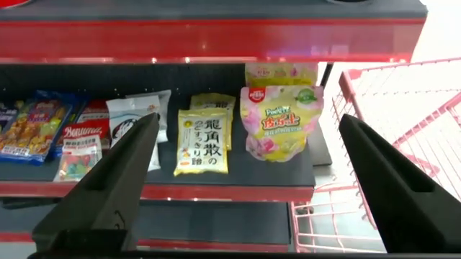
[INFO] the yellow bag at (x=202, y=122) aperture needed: 0.12 metres.
